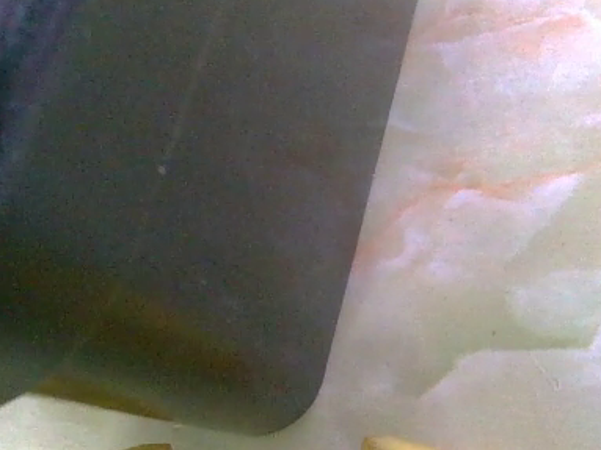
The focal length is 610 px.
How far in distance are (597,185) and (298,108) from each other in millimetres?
57

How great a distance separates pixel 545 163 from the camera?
0.109 meters

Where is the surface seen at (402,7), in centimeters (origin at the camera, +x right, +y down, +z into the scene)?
(1.9, -4.1, 11.7)

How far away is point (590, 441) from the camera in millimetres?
92

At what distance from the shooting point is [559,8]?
119mm

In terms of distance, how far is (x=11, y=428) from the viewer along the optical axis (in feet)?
0.380

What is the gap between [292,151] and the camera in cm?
7.8

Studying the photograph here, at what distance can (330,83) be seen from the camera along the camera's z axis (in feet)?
0.286

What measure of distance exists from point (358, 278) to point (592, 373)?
0.128 feet

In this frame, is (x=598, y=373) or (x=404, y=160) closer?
(x=598, y=373)

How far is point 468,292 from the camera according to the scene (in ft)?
0.341

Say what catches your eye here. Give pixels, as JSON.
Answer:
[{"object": "box", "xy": [173, 166]}]

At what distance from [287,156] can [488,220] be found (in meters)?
0.046

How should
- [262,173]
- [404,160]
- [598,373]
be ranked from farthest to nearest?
1. [404,160]
2. [598,373]
3. [262,173]

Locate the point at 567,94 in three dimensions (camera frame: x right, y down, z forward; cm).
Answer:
(4.7, -2.3, 11.2)

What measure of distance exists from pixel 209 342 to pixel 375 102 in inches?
2.36

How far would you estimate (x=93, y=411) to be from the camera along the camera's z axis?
11.3 cm

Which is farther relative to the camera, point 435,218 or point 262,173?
point 435,218
